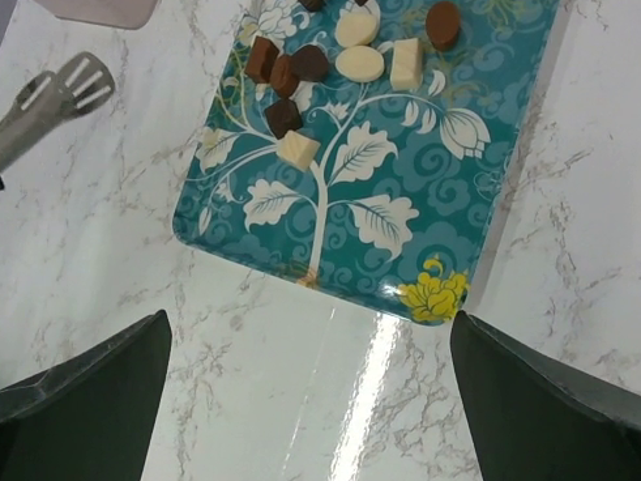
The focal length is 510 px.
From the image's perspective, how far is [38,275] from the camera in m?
0.546

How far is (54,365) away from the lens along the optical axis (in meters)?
0.507

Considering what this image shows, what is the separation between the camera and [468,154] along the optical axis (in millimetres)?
362

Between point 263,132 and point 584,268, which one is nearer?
point 584,268

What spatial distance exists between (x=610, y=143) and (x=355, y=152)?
17.5 centimetres

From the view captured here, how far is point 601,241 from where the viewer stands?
317mm

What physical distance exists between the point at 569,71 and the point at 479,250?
13.7cm

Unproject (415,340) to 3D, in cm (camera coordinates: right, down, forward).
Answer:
(6.6, 7.0, 35.4)

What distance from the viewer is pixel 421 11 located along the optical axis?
0.404 m

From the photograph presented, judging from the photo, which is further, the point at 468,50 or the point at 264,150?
the point at 264,150

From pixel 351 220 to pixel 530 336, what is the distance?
150mm

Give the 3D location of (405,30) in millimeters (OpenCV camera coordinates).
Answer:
(67, -165, 406)

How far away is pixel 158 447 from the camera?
1.408ft

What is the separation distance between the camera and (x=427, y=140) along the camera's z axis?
37.8 centimetres

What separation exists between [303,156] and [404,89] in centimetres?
9.2

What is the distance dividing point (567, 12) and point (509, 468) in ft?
1.153

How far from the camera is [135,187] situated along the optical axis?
509mm

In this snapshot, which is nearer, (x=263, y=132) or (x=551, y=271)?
(x=551, y=271)

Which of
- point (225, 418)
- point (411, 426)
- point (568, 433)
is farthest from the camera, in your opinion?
point (225, 418)

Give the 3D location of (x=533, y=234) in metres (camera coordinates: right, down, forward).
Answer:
(0.140, -0.004, 0.335)

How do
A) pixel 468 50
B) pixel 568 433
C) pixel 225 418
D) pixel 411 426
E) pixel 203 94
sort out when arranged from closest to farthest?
1. pixel 568 433
2. pixel 411 426
3. pixel 468 50
4. pixel 225 418
5. pixel 203 94

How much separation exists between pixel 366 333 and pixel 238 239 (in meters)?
0.139

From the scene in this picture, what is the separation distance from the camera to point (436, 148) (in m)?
0.373
